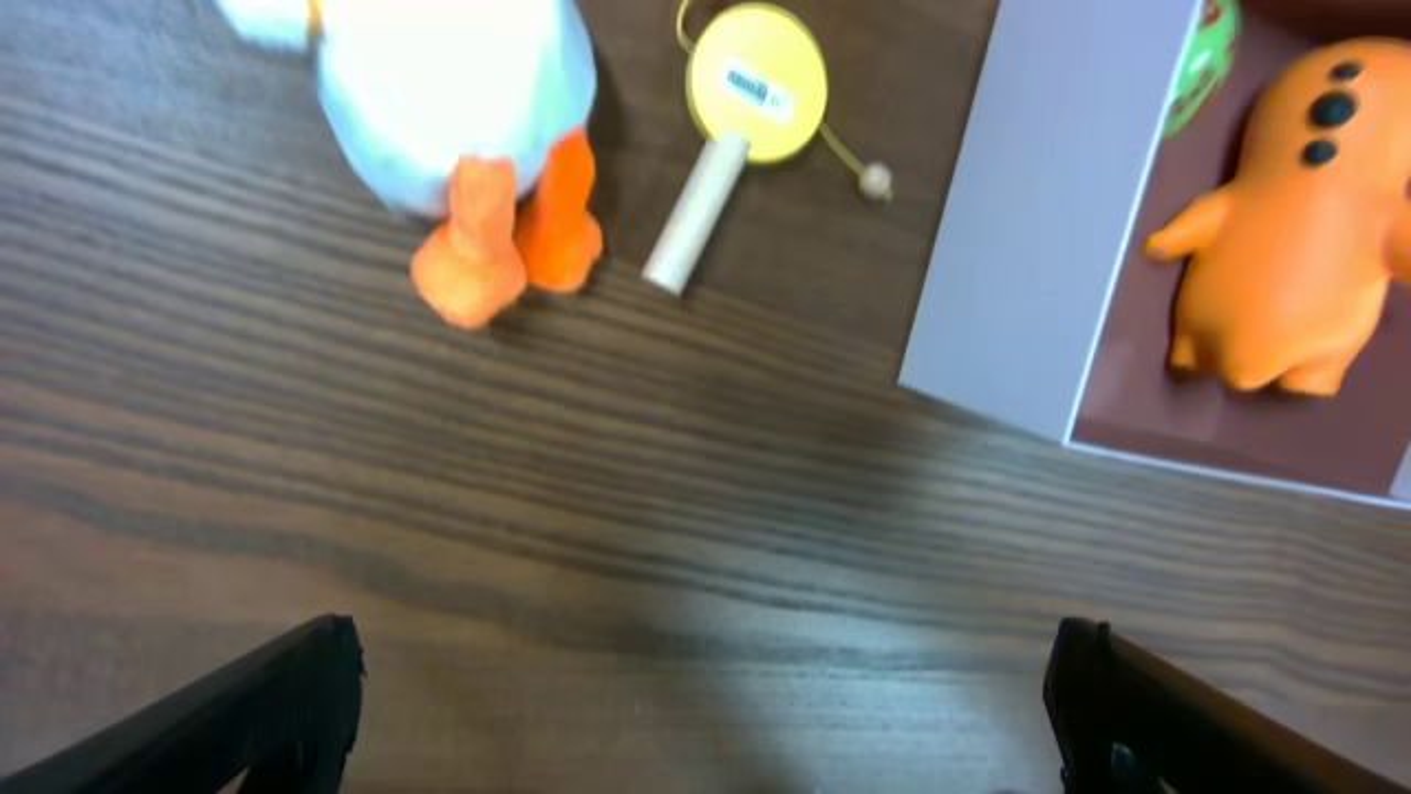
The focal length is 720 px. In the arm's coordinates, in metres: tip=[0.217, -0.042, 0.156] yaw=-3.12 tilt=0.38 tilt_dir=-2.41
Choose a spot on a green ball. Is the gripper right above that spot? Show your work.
Green ball: pixel (1207, 62)
Going straight down, the gripper lands at: (567, 393)
Gap right in the picture ≈ 0.204 m
Gap up in the picture ≈ 0.113 m
Picture right, in the arm's axes = (cos(yaw), sin(yaw)) = (cos(-3.12), sin(-3.12)) = (-1.000, -0.022)
Picture up, in the arm's axes = (-sin(yaw), cos(yaw)) = (0.022, -1.000)
Move = gap right × picture right + gap up × picture up = 0.204 × (-1.000, -0.022) + 0.113 × (0.022, -1.000) = (-0.202, -0.117) m
Goal = tip + move = (0.217, -0.042) + (-0.202, -0.117) = (0.015, -0.159) m
Distance to move = √((-0.202)² + (-0.117)²) = 0.233 m
Lined up (within 0.02 m)? 0.233 ≥ 0.02, so no
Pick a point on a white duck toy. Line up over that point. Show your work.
White duck toy: pixel (457, 78)
Going straight down, the gripper lands at: (567, 393)
Gap right in the picture ≈ -0.029 m
Gap up in the picture ≈ 0.090 m
Picture right, in the arm's axes = (cos(yaw), sin(yaw)) = (cos(-3.12), sin(-3.12)) = (-1.000, -0.022)
Picture up, in the arm's axes = (-sin(yaw), cos(yaw)) = (0.022, -1.000)
Move = gap right × picture right + gap up × picture up = -0.029 × (-1.000, -0.022) + 0.090 × (0.022, -1.000) = (0.031, -0.089) m
Goal = tip + move = (0.217, -0.042) + (0.031, -0.089) = (0.248, -0.131) m
Distance to move = √(0.031² + (-0.089)²) = 0.094 m
Lined up to begin with (within 0.02 m)? 0.094 ≥ 0.02, so no
